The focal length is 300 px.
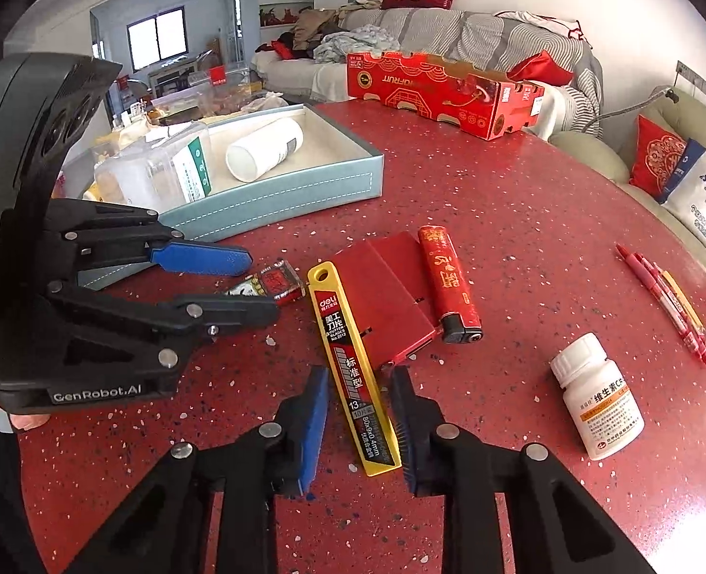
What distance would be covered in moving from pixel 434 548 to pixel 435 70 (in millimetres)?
487

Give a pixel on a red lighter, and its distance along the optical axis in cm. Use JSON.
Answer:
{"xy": [447, 283], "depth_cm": 13.9}

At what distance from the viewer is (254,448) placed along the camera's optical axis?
0.066 m

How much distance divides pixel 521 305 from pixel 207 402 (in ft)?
0.587

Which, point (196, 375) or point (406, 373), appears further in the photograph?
point (196, 375)

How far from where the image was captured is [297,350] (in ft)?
0.454

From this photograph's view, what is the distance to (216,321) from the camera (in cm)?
11.7

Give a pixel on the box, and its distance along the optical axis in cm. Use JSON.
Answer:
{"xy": [273, 283], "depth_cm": 15.7}

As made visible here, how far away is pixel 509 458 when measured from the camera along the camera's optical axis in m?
0.064

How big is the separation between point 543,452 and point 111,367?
0.425 feet

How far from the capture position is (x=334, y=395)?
0.123m

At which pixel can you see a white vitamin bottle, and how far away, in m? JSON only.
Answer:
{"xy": [596, 397], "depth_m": 0.089}

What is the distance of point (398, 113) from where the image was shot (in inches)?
16.07

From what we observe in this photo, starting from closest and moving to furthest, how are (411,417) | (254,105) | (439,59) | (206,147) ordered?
1. (411,417)
2. (206,147)
3. (439,59)
4. (254,105)

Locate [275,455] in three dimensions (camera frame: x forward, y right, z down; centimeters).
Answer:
(6.8, -2.1, 4.5)

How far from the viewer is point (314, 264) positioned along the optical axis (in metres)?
0.176

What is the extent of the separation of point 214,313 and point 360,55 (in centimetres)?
50.2

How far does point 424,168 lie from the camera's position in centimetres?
26.6

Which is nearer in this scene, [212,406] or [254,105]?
[212,406]

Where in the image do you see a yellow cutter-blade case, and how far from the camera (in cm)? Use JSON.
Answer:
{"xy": [351, 369], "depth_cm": 11.6}

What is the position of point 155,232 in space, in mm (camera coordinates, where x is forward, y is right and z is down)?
(128, -104, -30)

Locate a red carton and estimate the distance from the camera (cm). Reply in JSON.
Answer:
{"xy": [443, 92], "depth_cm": 34.1}
